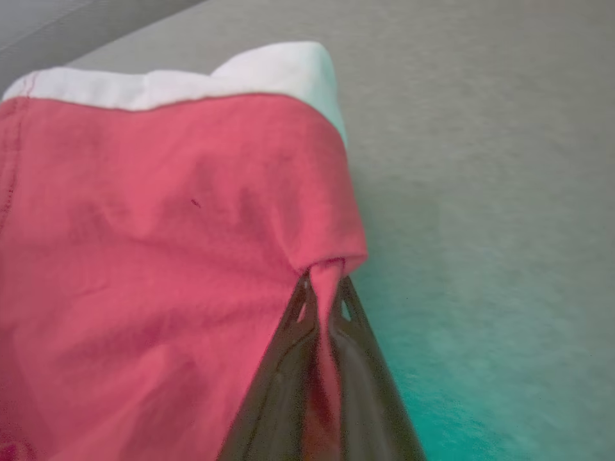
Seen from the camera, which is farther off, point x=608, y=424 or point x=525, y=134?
point x=525, y=134
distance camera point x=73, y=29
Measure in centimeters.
37.1 cm
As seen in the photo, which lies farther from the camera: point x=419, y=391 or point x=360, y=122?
point x=360, y=122
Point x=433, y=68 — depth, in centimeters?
16.4 cm
